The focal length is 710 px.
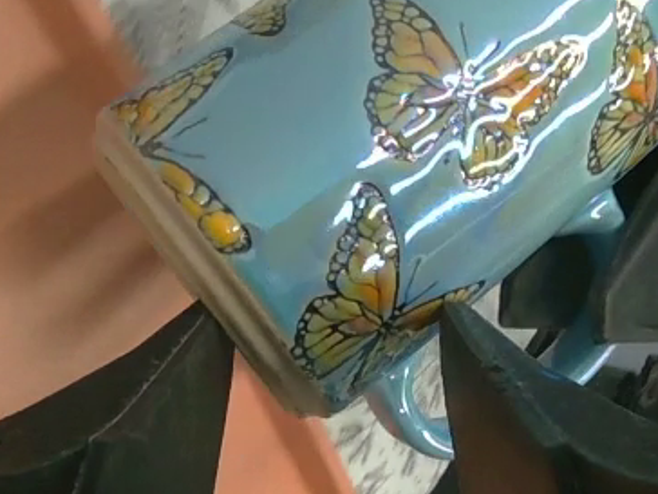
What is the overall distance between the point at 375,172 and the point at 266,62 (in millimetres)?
28

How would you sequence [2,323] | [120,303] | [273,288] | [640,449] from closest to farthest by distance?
[640,449] < [273,288] < [2,323] < [120,303]

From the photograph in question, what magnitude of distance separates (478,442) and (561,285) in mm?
96

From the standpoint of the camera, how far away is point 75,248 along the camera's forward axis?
23.2 cm

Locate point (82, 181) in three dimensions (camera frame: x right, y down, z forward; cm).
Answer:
(-8.0, -2.1, 23.0)

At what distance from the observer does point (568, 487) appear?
66 mm

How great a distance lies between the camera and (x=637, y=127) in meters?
0.156

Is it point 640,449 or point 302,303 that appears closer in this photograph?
point 640,449

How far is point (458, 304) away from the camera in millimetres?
136

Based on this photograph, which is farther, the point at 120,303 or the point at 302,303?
the point at 120,303

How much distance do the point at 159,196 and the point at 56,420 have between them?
47 mm

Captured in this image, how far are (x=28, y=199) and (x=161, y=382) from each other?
5.67 inches

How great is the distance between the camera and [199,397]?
118 millimetres

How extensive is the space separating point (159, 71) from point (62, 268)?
115 mm

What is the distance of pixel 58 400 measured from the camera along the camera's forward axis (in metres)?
0.091

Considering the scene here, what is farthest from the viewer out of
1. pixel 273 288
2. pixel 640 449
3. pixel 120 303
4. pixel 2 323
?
pixel 120 303

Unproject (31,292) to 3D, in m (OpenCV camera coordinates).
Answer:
(-0.093, 0.014, 0.223)

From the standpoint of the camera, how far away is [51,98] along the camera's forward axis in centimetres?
21.9

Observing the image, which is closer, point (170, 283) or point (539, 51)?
point (539, 51)

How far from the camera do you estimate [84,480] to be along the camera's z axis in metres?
0.067

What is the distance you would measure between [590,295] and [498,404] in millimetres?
88

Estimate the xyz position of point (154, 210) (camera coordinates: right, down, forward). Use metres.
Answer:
(-0.030, -0.006, 0.124)

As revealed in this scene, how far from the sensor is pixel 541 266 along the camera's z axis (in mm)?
191
